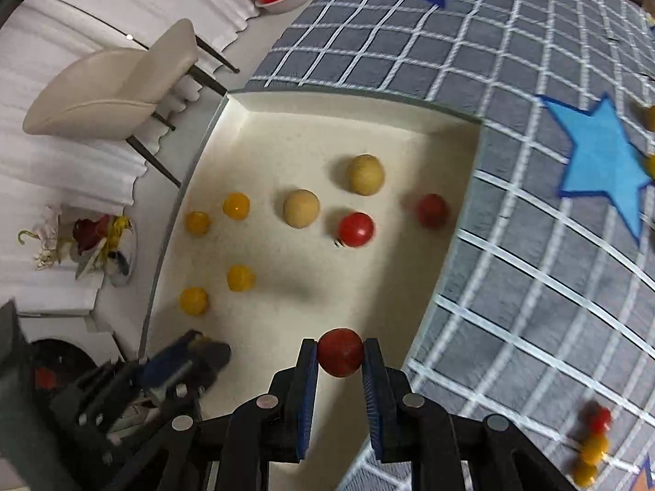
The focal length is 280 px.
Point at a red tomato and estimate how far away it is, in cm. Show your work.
Pixel: (340, 352)
Edge pixels: (340, 328), (340, 378)
Apparent size = 378 - 328 = 50 px
Real size ~ 2.1 cm
Distance = focal length * real size / apparent size = 280 * 2.1 / 50 = 11.8 cm
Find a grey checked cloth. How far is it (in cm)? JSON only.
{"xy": [551, 285], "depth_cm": 13.9}
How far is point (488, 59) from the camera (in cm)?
15.3
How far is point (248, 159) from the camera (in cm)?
21.9
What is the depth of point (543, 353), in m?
0.137
